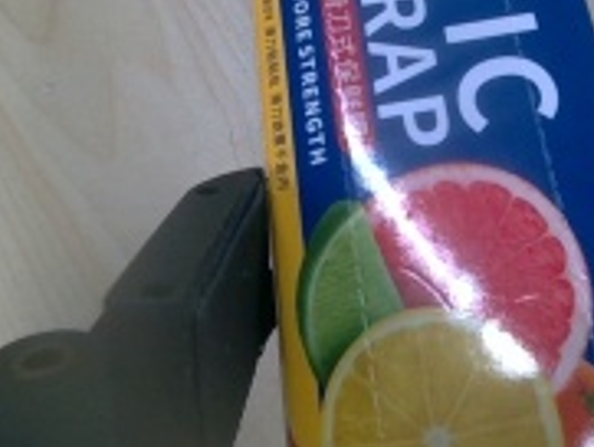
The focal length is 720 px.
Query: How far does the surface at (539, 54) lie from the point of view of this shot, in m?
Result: about 0.09 m
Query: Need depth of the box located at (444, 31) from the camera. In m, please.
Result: about 0.09 m
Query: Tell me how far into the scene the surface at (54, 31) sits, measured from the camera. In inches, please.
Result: about 8 in
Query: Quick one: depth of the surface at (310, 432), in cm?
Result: about 8 cm
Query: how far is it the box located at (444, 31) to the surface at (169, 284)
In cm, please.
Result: about 5 cm
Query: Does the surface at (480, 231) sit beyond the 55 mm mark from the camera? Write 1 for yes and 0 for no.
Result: 1
